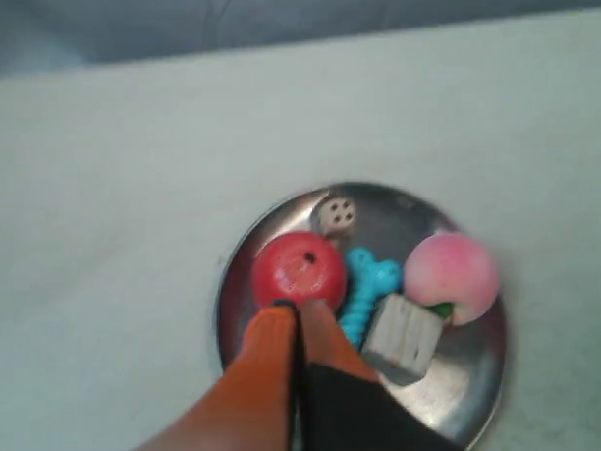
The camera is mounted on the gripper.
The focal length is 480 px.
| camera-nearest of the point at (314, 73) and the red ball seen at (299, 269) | The red ball seen at (299, 269). |
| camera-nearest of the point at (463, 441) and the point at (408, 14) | The point at (463, 441). |
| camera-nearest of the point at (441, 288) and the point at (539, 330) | The point at (441, 288). |
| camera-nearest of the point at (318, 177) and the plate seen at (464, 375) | The plate seen at (464, 375). |
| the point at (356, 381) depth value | 0.081 metres. |
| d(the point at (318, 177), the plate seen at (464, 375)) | 0.234 metres. |
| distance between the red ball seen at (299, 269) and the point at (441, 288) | 0.120 metres. |
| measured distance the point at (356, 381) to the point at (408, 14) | 0.803 metres. |
